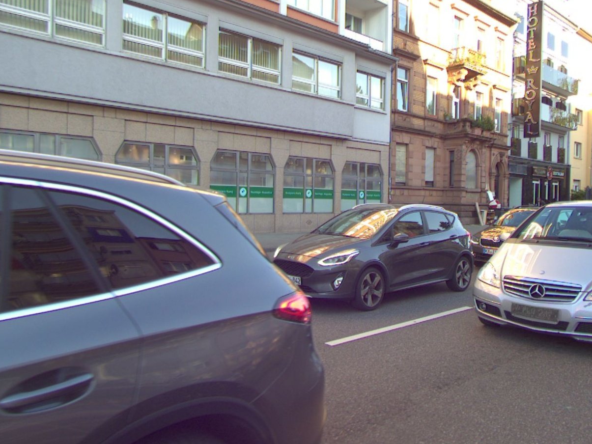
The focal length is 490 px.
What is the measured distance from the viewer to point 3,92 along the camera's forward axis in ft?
42.4

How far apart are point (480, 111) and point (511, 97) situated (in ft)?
15.7

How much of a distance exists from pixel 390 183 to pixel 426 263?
54.6ft

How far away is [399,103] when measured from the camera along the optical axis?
2559 centimetres

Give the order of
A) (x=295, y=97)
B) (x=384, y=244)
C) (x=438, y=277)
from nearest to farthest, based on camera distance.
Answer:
(x=384, y=244)
(x=438, y=277)
(x=295, y=97)

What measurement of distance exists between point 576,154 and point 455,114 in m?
20.1

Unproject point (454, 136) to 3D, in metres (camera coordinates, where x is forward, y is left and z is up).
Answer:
(26.90, -8.81, 4.57)

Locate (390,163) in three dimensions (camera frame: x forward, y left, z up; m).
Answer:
(23.98, -4.69, 2.80)

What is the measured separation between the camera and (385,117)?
922 inches

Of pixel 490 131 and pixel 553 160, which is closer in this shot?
pixel 490 131

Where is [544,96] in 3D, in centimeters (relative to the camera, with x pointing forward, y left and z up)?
(3585, -1848, 902)

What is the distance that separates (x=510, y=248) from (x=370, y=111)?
57.8 ft

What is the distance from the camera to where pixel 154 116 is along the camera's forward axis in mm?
15666

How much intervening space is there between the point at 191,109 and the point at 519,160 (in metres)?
25.5

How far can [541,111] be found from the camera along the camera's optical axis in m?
31.2

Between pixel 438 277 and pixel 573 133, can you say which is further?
pixel 573 133

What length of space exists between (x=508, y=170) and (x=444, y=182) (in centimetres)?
752

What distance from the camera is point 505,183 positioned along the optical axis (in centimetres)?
3227

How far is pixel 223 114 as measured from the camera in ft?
55.7

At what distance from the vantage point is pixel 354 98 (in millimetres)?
21430

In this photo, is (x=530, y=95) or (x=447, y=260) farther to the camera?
(x=530, y=95)

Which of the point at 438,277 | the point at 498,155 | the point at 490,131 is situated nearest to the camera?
the point at 438,277

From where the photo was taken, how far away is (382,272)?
7.12 m
